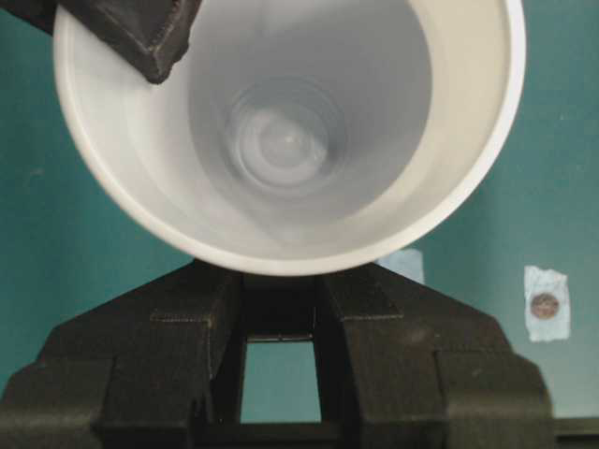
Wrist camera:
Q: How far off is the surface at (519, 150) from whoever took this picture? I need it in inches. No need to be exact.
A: 9in, roughly.
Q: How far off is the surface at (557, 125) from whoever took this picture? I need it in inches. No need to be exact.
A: 9in, roughly.
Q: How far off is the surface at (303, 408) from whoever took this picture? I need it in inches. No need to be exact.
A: 10in, roughly.
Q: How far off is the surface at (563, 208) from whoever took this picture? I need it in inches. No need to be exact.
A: 9in, roughly.
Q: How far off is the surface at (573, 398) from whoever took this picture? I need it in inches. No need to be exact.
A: 10in, roughly.
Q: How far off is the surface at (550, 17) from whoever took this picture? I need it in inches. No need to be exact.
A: 9in, roughly.
